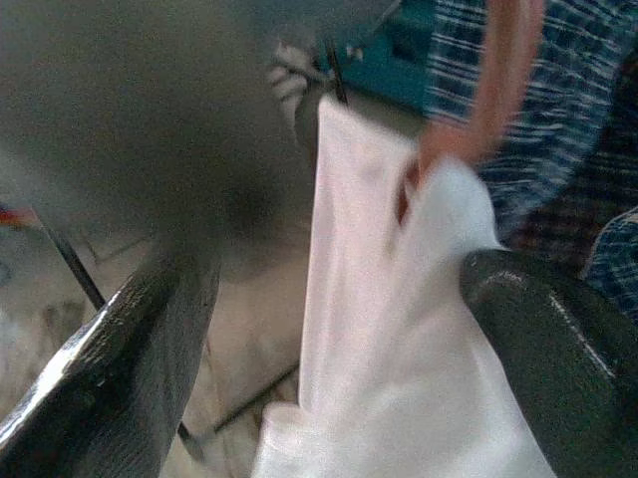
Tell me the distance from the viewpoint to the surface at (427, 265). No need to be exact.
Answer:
The depth is 4 inches.
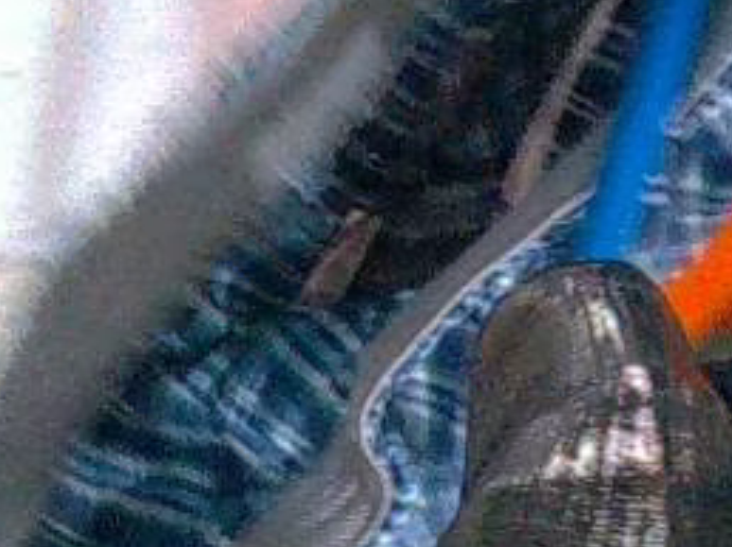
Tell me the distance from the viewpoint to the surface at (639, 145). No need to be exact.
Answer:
The depth is 6 inches.
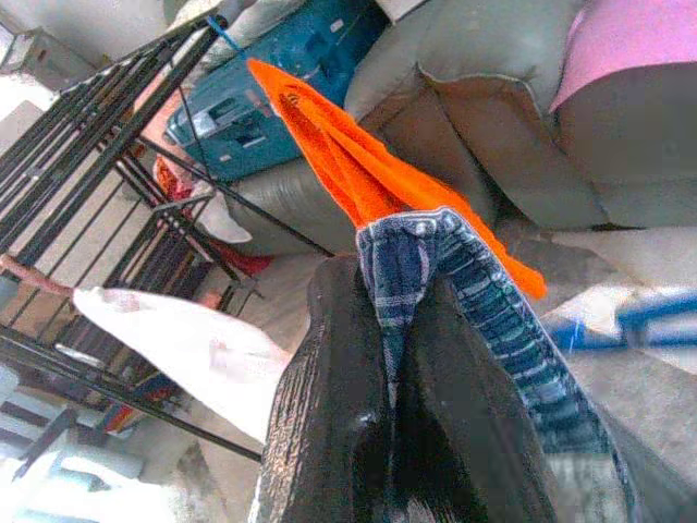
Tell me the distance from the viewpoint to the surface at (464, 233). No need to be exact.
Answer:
The depth is 3 inches.
